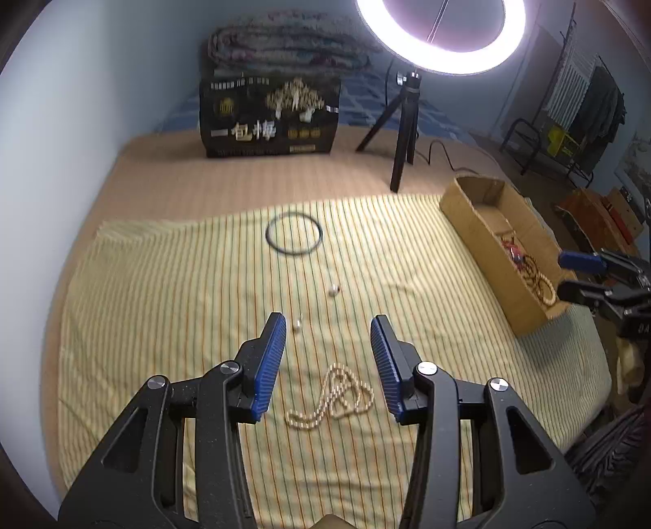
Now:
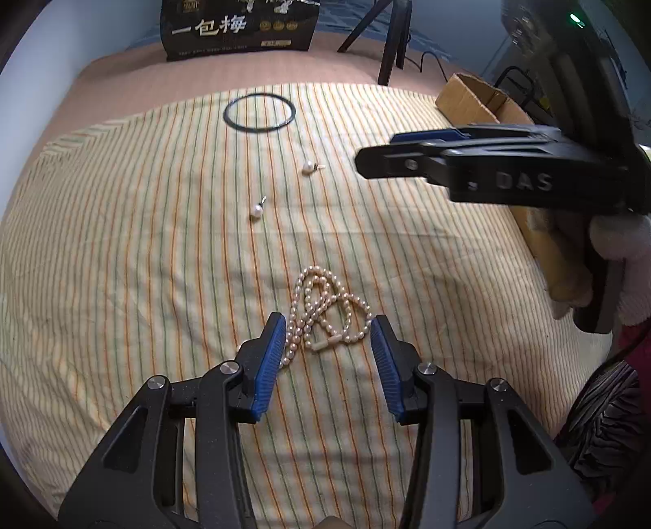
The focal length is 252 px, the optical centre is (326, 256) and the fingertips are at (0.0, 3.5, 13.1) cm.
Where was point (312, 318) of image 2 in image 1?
[334, 397]
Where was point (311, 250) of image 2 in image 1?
[335, 353]
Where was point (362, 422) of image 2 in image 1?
[365, 463]
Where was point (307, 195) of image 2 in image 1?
[332, 313]
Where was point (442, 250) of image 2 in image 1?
[430, 347]
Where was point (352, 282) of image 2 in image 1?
[362, 375]
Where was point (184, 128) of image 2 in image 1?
[235, 246]
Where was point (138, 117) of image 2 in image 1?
[193, 226]
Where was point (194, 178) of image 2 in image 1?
[249, 295]
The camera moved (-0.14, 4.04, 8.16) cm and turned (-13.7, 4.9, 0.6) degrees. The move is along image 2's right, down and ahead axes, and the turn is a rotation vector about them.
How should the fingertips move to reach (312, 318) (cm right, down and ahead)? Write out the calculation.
Same point in image 1: (334, 397)
Lens distortion: too large to triangulate
Depth by eye ≈ 14.5 cm
Right of the camera = (x − centre x) × depth ÷ focal length = (312 − 326) × 14.5 ÷ 252 = -0.8 cm
Down from the camera = (y − centre y) × depth ÷ focal length = (318 − 256) × 14.5 ÷ 252 = 3.6 cm
From the fingertips = (right, down, depth) − fingertips = (-0.8, 3.6, 14.5) − (0.0, 3.5, 13.1) = (-0.8, 0.1, 1.4) cm
Is that point where the fingertips would close? maybe
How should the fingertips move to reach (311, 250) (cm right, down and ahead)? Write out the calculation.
Same point in image 1: (335, 353)
Lens distortion: too large to triangulate
Depth by eye ≈ 16.2 cm
Right of the camera = (x − centre x) × depth ÷ focal length = (311 − 326) × 16.2 ÷ 252 = -1.0 cm
Down from the camera = (y − centre y) × depth ÷ focal length = (250 − 256) × 16.2 ÷ 252 = -0.4 cm
From the fingertips = (right, down, depth) − fingertips = (-1.0, -0.4, 16.2) − (0.0, 3.5, 13.1) = (-1.0, -3.9, 3.1) cm
Is that point where the fingertips would close? no
